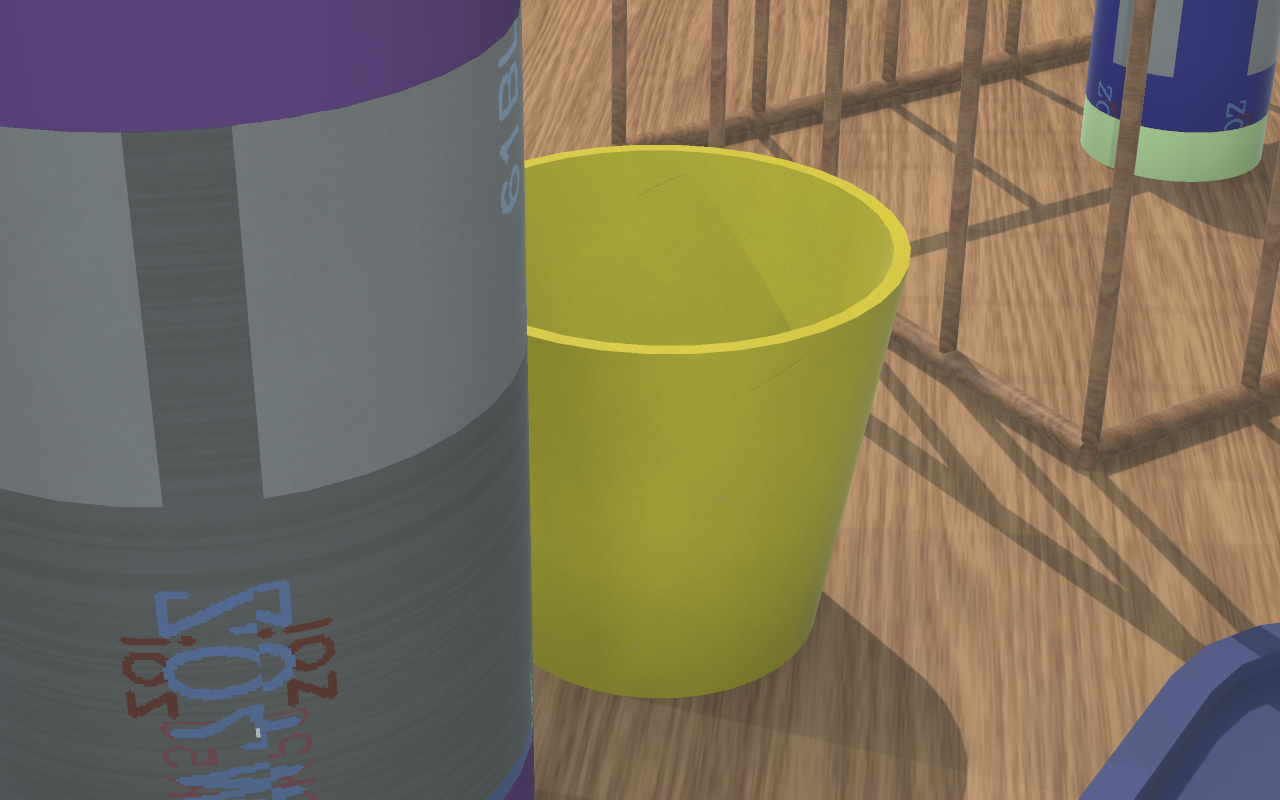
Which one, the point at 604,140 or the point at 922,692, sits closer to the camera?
the point at 922,692

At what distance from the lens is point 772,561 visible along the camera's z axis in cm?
39.8

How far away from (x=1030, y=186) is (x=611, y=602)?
27.1 cm

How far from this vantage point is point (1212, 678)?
401mm

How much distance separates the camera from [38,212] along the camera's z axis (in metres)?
0.250

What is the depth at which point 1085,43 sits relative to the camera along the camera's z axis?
710 millimetres

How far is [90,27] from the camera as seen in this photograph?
0.238 metres

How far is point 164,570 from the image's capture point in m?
0.272

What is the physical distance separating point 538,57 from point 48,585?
1.495ft

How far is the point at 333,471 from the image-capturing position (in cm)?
27.2

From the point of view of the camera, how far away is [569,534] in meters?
0.391

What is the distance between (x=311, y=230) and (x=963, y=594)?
221mm

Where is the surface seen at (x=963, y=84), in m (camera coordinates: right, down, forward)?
(0.071, -0.070, 0.487)

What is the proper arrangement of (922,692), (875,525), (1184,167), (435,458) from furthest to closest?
(1184,167)
(875,525)
(922,692)
(435,458)

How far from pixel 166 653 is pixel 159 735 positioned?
1.3 cm

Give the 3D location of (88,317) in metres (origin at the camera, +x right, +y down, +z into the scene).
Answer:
(-0.064, -0.010, 0.255)

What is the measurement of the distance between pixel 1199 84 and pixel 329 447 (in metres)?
0.403

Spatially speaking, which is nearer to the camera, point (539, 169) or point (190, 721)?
point (190, 721)

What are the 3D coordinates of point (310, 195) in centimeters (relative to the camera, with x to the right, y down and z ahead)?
(-3.8, -2.4, 25.4)

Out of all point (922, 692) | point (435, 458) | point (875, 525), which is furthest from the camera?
point (875, 525)

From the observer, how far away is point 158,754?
286 mm

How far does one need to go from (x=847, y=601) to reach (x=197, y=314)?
0.696 ft
